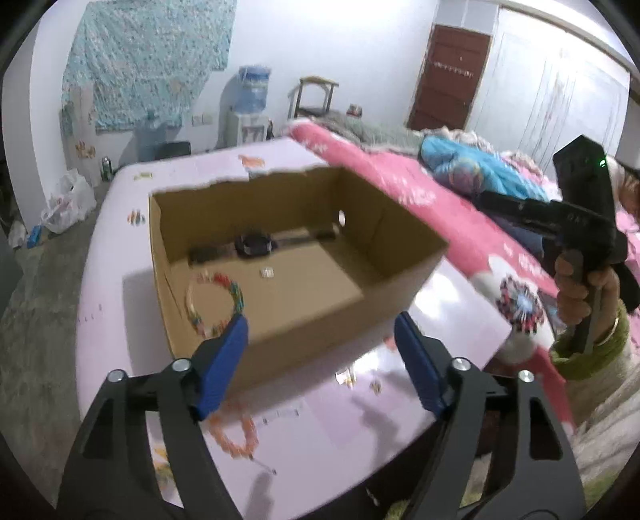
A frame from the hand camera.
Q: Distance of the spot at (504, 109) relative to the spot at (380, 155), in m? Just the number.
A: 2.32
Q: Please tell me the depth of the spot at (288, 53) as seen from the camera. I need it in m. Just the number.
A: 1.53
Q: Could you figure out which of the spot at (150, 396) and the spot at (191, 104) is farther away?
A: spot at (191, 104)
